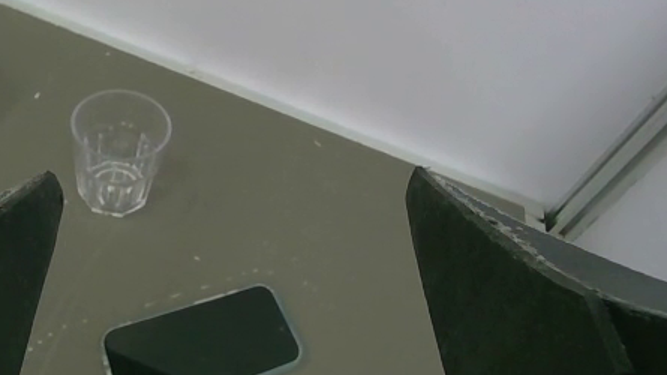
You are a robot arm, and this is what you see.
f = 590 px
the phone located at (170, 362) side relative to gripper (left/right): Left
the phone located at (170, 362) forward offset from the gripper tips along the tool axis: 5.7 cm
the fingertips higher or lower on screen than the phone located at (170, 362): Higher
